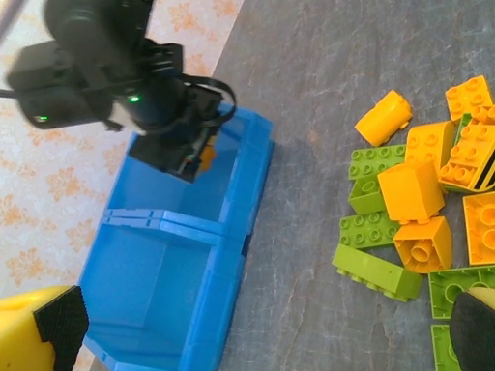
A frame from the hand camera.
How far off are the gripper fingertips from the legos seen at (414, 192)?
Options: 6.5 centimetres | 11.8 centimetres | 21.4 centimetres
21.4 centimetres

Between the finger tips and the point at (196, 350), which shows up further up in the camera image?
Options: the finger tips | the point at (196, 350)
the finger tips

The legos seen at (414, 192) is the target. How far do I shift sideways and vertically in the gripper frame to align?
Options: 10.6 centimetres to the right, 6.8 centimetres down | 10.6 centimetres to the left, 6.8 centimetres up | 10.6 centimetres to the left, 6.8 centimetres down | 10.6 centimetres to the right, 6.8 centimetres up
10.6 centimetres to the right, 6.8 centimetres down

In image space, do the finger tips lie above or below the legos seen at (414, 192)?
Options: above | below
below

